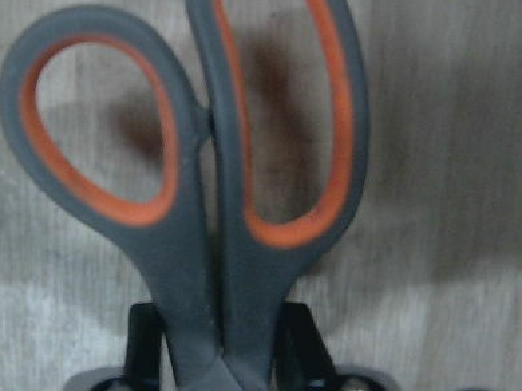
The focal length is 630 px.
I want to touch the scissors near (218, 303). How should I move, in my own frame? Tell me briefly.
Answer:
The move is 2 mm to the left, 9 mm up and 13 mm back.
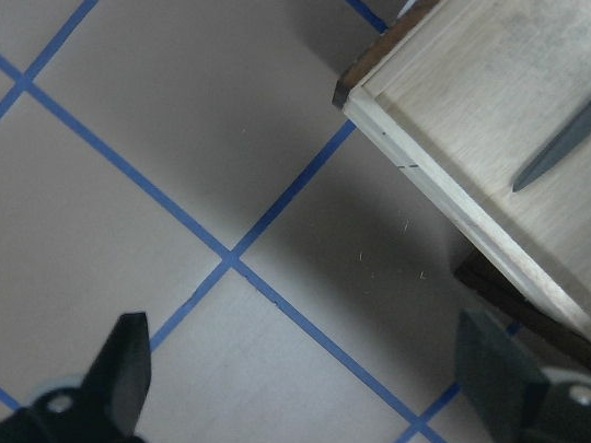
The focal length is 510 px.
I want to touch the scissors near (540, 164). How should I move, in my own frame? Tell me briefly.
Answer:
The move is 157 mm to the right, 21 mm up and 174 mm forward.
